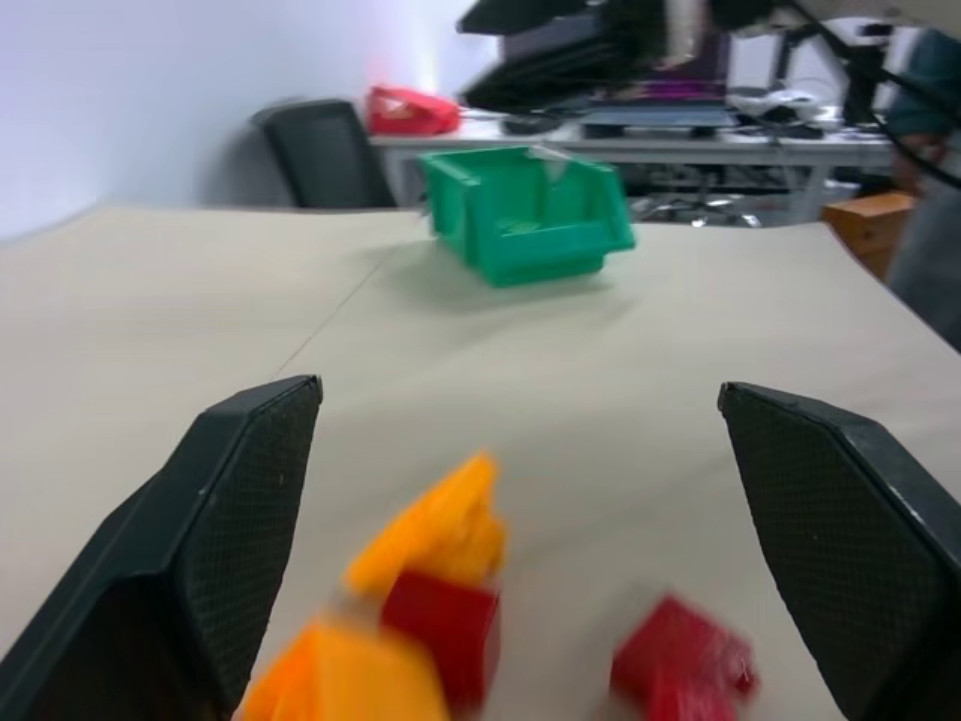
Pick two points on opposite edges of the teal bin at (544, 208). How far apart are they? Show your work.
True size ≈ 19.8 cm
Endpoints: (433, 225), (623, 196)
Apparent size = √((623 - 433)² + (225 - 196)²) = 192 px
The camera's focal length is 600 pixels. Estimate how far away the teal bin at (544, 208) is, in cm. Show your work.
Distance from the camera = focal length × true size / apparent size = 600 × 19.8 / 192 = 61.9 cm
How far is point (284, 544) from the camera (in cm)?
8.3
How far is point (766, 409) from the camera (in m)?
0.085
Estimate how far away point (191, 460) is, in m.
0.067
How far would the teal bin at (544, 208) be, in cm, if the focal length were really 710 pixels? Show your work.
Distance from the camera = focal length × true size / apparent size = 710 × 19.8 / 192 = 73.2 cm
